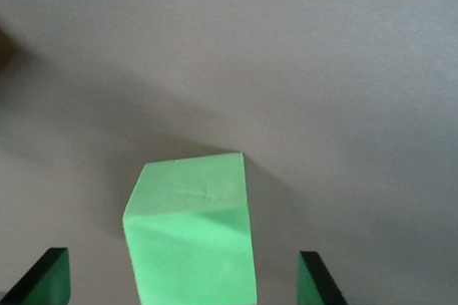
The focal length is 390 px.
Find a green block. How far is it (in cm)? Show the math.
Pixel: (186, 218)
Endpoints: (127, 242), (250, 229)
Apparent span = √((250 − 127)² + (242 − 229)²) = 124 px
Actual span ≈ 5.5 cm
Distance = focal length × actual span ÷ apparent span = 390 × 5.5 ÷ 124 = 17.3 cm
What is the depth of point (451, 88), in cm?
20.9
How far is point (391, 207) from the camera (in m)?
0.234
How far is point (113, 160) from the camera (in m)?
0.235
